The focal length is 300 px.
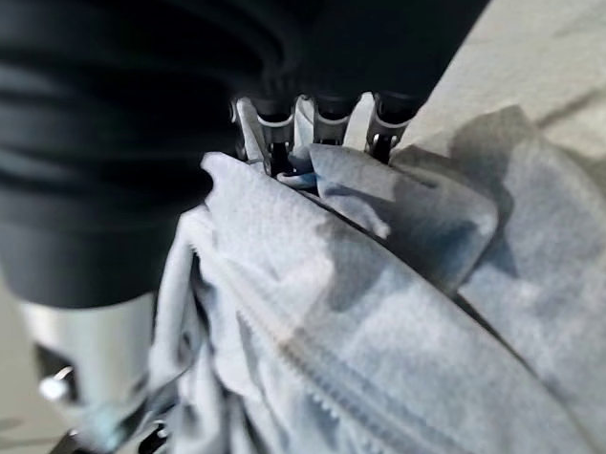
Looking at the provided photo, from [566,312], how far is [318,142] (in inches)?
4.06

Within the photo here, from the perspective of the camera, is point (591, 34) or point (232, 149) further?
point (591, 34)

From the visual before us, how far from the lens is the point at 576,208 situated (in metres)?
0.101

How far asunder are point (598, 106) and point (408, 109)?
0.289 feet

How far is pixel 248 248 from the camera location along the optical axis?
11.8cm

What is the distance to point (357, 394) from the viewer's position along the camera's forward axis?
87mm

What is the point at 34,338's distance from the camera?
0.059 meters

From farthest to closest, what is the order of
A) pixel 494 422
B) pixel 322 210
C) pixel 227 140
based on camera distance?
pixel 322 210
pixel 494 422
pixel 227 140

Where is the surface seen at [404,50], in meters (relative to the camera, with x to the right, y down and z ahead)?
(0.022, -0.038, 0.068)

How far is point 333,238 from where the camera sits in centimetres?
10.4

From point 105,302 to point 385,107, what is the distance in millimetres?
99

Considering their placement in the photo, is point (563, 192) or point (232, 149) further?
point (563, 192)

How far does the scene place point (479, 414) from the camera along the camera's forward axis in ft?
0.270

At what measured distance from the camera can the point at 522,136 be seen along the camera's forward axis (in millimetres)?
117

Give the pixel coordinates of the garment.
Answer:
(380,314)

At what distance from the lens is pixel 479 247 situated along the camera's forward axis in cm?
10.8

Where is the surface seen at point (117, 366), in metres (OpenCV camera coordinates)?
(-0.044, 0.033, 0.068)
